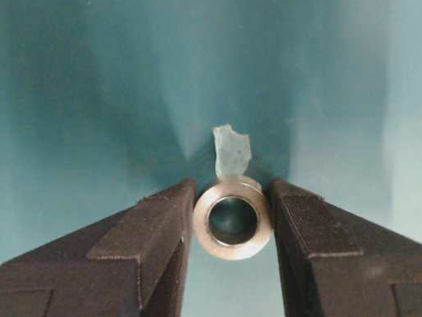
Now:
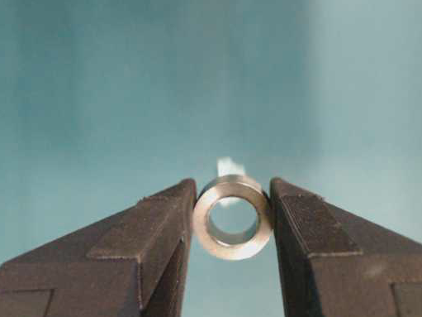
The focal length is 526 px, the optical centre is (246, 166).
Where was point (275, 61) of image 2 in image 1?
[288, 5]
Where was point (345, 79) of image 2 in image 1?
[385, 31]
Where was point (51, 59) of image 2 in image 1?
out of view
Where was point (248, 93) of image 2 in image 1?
[250, 50]
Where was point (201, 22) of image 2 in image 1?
out of view
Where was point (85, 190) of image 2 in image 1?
[36, 181]
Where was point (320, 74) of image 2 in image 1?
[351, 24]
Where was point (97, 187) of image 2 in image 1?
[52, 177]
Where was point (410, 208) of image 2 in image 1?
out of view
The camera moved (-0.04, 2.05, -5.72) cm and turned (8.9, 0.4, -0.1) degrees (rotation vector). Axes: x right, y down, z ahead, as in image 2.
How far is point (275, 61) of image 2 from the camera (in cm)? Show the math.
In image 1: (288, 5)
Lens distortion: small
With the camera's turn undone = (288, 5) rotated by (-8.9, -0.4, 0.1) degrees = (283, 91)
Parallax in y = 91 - 61 = 30 px
Pixels from centre = 91 - 166 = -75 px
Depth = (focal length * move down - pixels from centre * move ahead) / parallax = (526 * 2.05 - (-75) * (-5.72)) / 30 = (1078.3 - 429) / 30 = 649.3 / 30 = 21.6 cm
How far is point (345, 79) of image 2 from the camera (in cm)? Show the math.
In image 1: (385, 31)
Lens distortion: small
With the camera's turn undone = (385, 31) rotated by (-8.9, -0.4, 0.1) degrees = (378, 116)
Parallax in y = 116 - 79 = 37 px
Pixels from centre = 116 - 166 = -50 px
Depth = (focal length * move down - pixels from centre * move ahead) / parallax = (526 * 2.05 - (-50) * (-5.72)) / 37 = (1078.3 - 286) / 37 = 792.3 / 37 = 21.4 cm
